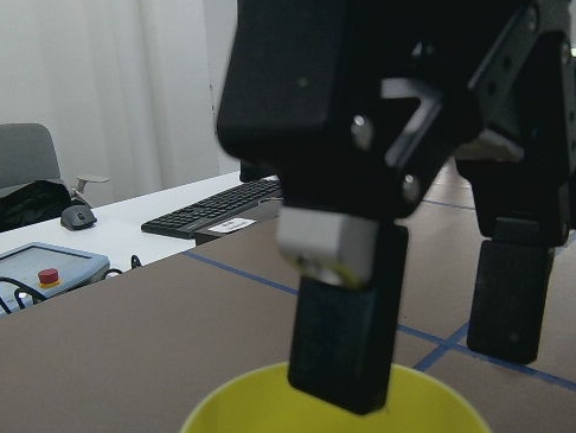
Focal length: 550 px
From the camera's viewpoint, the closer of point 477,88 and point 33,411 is point 477,88.
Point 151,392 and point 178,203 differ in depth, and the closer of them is point 151,392.
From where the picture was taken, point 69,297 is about 634 millimetres away.
